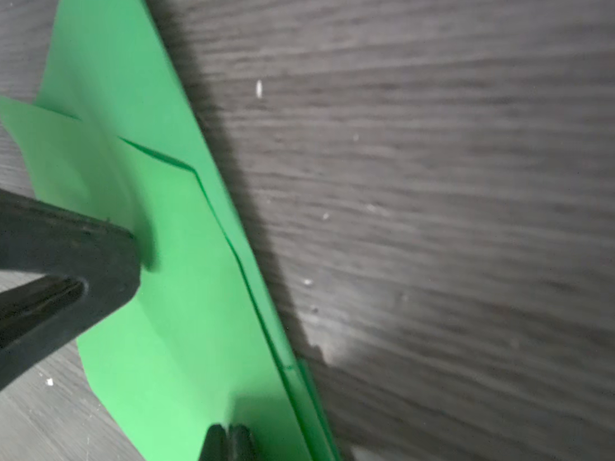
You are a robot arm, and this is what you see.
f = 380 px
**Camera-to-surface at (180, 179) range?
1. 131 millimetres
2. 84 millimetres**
2.

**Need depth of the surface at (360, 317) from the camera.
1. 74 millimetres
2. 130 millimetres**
1.

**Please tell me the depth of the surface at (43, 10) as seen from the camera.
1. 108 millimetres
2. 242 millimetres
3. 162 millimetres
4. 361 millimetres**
1.

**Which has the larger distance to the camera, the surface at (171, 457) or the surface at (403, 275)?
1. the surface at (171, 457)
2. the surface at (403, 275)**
1.

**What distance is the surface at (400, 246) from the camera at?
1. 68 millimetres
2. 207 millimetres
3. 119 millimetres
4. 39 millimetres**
1.

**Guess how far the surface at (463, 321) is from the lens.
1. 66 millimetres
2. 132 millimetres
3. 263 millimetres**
1.

